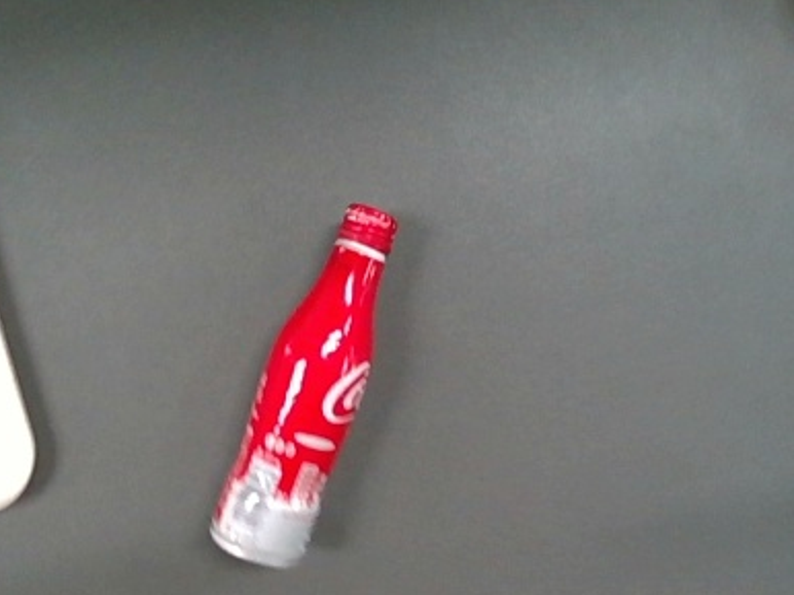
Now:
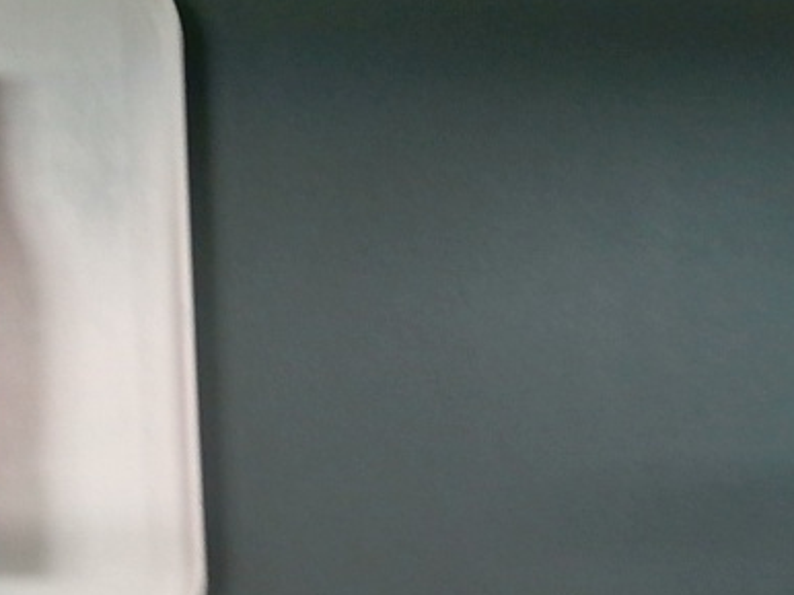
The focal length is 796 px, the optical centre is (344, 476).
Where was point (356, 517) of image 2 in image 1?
[129, 377]
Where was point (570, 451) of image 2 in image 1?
[272, 298]
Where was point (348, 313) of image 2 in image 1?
[87, 229]
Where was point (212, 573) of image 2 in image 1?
[39, 436]
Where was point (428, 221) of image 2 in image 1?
[127, 148]
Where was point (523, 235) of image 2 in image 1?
[198, 143]
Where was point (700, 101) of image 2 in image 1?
[308, 9]
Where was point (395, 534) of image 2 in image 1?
[160, 384]
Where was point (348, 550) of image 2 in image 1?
[129, 402]
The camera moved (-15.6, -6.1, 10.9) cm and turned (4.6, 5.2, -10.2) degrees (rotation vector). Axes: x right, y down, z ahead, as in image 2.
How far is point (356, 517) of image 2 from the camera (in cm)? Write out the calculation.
In image 1: (129, 377)
Lens distortion: small
With the camera's turn undone = (129, 377) rotated by (-4.6, -5.2, 10.2) degrees = (68, 396)
Parallax in x = 68 - 356 = -288 px
Pixels from centre = 68 - 344 = -276 px
Depth = (focal length * move right - pixels from centre * move ahead) / parallax = (796 * (-15.6) - (-276) * 10.9) / (-288) = (-12417.6 - (-3008.4)) / (-288) = -9409.2 / (-288) = 32.7 cm
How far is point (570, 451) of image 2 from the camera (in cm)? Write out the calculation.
In image 1: (272, 298)
Lens distortion: small
With the camera's turn undone = (272, 298) rotated by (-4.6, -5.2, 10.2) degrees = (227, 346)
Parallax in x = 227 - 570 = -343 px
Pixels from centre = 227 - 344 = -117 px
Depth = (focal length * move right - pixels from centre * move ahead) / parallax = (796 * (-15.6) - (-117) * 10.9) / (-343) = (-12417.6 - (-1275.3)) / (-343) = -11142.3 / (-343) = 32.5 cm
